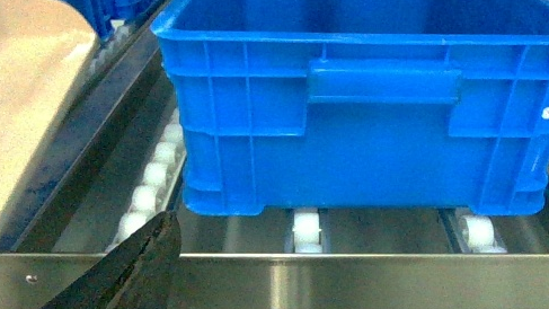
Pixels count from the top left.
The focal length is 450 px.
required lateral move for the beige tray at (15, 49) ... Left.
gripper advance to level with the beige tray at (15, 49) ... 8.0 in.
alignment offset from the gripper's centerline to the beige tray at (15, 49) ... 8.2 in left, then 1.7 in down.
